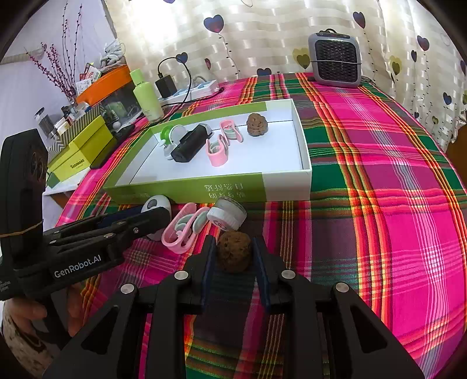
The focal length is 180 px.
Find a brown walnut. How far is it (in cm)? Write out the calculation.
Location: (234, 254)
Edges: (233, 230), (235, 272)
Size in pixels = sqrt((235 - 233)^2 + (272 - 230)^2) = 42 px
Actual size: about 2.8 cm
Depth = focal length * actual size / size in pixels = 180 * 2.8 / 42 = 12.0 cm
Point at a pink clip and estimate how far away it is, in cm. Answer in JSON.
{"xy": [182, 230], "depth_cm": 13.9}
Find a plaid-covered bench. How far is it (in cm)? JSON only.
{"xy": [379, 222], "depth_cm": 10.9}
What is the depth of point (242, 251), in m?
0.110
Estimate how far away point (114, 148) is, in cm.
36.4
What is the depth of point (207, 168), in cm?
20.8
